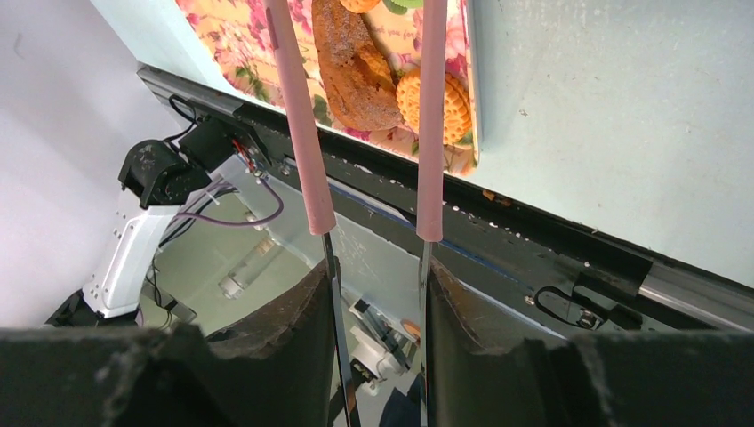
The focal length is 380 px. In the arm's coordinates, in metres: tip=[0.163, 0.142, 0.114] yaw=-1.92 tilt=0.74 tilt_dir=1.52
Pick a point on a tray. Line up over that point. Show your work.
Tray: at (228, 22)
Spot straight below the gripper: (524, 101)
Gap right in the image ~ -0.255 m
Gap up in the image ~ -0.067 m (measured in the arm's xy plane; from this camera angle, the point appears above the landing spot)
Image right, in the arm's axes = (cos(yaw), sin(yaw)) = (cos(-1.92), sin(-1.92)) = (-0.342, -0.940)
Image up, in the arm's axes = (-sin(yaw), cos(yaw)) = (0.940, -0.342)
Move = gap right * image right + gap up * image up = -0.255 * (-0.342, -0.940) + (-0.067) * (0.940, -0.342) = (0.024, 0.263) m
Target = tip + move = (0.163, 0.142) + (0.024, 0.263) = (0.187, 0.405) m
Distance to move = sqrt(0.024**2 + 0.263**2) = 0.264 m
Lined up already (within 0.02 m)? 0.264 >= 0.02, so no
